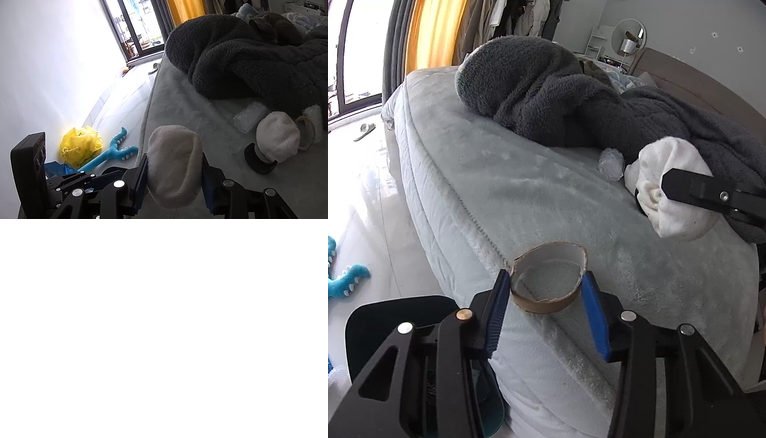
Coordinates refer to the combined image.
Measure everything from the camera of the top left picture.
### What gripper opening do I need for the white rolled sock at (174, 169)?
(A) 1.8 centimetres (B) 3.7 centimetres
B

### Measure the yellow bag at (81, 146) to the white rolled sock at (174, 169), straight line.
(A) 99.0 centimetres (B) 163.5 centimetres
A

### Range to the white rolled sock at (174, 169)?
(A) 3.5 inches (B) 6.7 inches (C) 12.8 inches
A

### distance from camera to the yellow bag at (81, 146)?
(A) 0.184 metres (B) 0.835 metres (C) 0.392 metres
B

